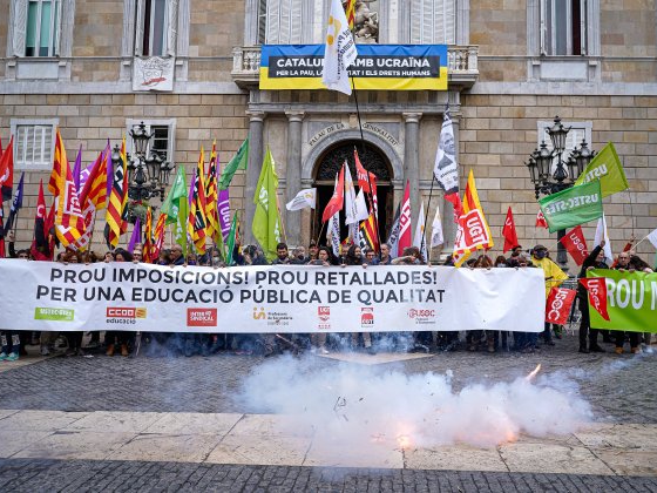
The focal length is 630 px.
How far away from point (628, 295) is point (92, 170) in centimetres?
923

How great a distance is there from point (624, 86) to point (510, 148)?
3935 millimetres

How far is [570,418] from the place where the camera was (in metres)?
6.17

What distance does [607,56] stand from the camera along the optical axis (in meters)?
19.1

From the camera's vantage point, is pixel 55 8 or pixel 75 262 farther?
pixel 55 8

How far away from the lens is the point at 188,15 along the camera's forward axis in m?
20.3

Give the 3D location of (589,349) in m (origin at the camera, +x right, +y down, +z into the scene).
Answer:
(4.56, 1.79, 10.88)

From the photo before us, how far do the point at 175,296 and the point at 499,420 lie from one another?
5959 millimetres

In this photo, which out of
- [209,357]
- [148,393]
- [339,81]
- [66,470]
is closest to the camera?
[66,470]

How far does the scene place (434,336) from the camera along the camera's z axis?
11996 mm

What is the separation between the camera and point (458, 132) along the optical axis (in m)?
19.1

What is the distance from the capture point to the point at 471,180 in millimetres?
10744

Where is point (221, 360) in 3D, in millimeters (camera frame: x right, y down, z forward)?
(-1663, 1775, 9798)

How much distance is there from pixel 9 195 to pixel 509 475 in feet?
32.2

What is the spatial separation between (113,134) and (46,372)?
42.2ft

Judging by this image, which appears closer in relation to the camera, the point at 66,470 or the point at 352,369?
the point at 66,470

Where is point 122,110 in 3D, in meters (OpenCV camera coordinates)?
(-6.57, -4.32, 20.23)

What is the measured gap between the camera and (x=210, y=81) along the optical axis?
65.7ft

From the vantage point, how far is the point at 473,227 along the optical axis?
10262mm

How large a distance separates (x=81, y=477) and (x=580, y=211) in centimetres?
883

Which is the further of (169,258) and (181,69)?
(181,69)

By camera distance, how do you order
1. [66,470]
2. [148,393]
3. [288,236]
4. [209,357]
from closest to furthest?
[66,470]
[148,393]
[209,357]
[288,236]

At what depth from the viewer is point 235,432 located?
5.84m
